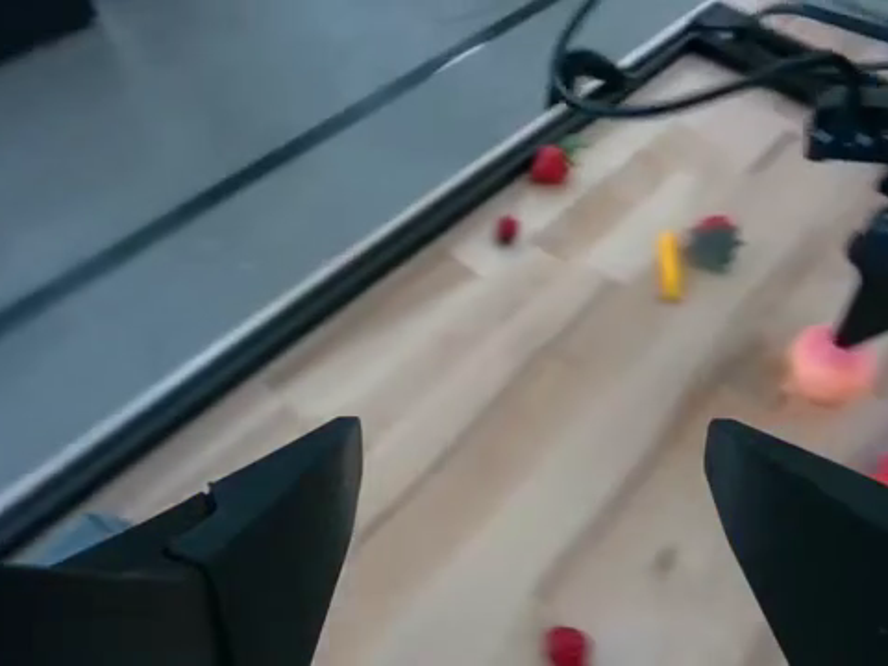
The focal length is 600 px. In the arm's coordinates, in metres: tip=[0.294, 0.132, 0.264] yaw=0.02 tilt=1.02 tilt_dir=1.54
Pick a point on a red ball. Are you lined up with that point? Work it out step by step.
Red ball: pixel (565, 639)
Spot straight below the gripper: below the image
Error right in the image ≈ 0.049 m
Error up in the image ≈ 0.017 m
Image right, in the arm's axes = (cos(yaw), sin(yaw)) = (cos(0.02), sin(0.02)) = (1.000, 0.020)
Image up, in the arm's axes = (-sin(yaw), cos(yaw)) = (-0.020, 1.000)
Move = error right · image right + error up · image up = 0.049 · (1.000, 0.020) + 0.017 · (-0.020, 1.000) = (0.049, 0.018) m
New position = tip + move = (0.294, 0.132) + (0.049, 0.018) = (0.343, 0.150) m
Distance to move = √(0.049² + 0.018²) = 0.052 m
Lined up (within 0.02 m)? 0.052 ≥ 0.02, so no
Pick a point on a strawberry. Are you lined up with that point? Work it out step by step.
Strawberry: pixel (548, 167)
Spot straight below the gripper: below the image
Error right in the image ≈ 0.061 m
Error up in the image ≈ 0.381 m
Image right, in the arm's axes = (cos(yaw), sin(yaw)) = (cos(0.02), sin(0.02)) = (1.000, 0.020)
Image up, in the arm's axes = (-sin(yaw), cos(yaw)) = (-0.020, 1.000)
Move = error right · image right + error up · image up = 0.061 · (1.000, 0.020) + 0.381 · (-0.020, 1.000) = (0.053, 0.382) m
New position = tip + move = (0.294, 0.132) + (0.053, 0.382) = (0.347, 0.514) m
Distance to move = √(0.053² + 0.382²) = 0.386 m
Lined up (within 0.02 m)? 0.386 ≥ 0.02, so no
